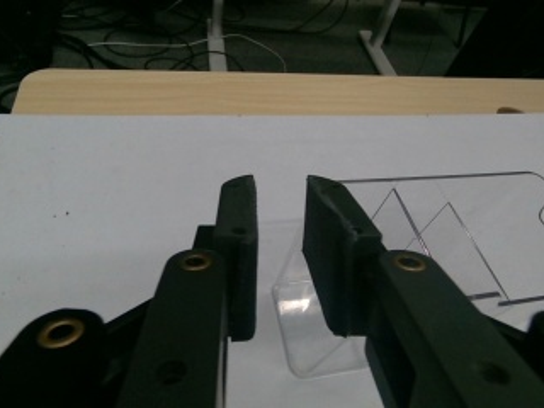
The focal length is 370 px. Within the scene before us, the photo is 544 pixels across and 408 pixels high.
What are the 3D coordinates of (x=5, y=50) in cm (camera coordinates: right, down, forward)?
(-95.6, -55.3, 127.2)

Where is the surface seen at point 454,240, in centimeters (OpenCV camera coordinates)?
(14.3, 2.9, 29.5)

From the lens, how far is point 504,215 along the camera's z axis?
32.4cm

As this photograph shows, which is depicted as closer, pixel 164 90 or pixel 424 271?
pixel 424 271

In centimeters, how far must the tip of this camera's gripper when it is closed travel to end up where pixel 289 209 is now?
17.3

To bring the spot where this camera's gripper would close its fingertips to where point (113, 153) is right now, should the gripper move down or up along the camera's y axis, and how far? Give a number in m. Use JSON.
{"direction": "up", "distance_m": 0.048}

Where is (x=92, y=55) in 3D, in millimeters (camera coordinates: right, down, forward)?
(-700, -581, 1401)

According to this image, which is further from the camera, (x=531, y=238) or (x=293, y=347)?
(x=531, y=238)

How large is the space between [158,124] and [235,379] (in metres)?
0.217

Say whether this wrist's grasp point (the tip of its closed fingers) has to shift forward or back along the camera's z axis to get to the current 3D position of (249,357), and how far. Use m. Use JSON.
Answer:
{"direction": "forward", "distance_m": 0.102}

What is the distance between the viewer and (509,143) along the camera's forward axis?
1.278ft

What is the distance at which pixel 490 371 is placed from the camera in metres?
0.053

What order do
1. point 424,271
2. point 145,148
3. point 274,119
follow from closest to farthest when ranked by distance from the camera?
point 424,271 < point 145,148 < point 274,119

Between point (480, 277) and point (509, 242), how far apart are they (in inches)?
2.06

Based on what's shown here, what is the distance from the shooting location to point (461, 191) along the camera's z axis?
333 millimetres

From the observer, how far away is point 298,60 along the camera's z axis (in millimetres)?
1617

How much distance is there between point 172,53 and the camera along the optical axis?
151.6 centimetres

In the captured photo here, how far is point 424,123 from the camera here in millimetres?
387

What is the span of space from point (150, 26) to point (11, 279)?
5.439 feet

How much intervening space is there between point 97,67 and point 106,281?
140.1cm

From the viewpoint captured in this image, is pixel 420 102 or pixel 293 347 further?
pixel 420 102

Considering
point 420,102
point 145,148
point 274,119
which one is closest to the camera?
point 145,148

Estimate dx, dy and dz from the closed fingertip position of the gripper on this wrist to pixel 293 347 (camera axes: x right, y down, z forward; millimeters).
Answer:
(8, 79, 110)

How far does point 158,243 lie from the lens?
0.819ft

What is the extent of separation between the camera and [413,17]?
6.743 feet

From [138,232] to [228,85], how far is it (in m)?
0.217

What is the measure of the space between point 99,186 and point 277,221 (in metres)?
0.136
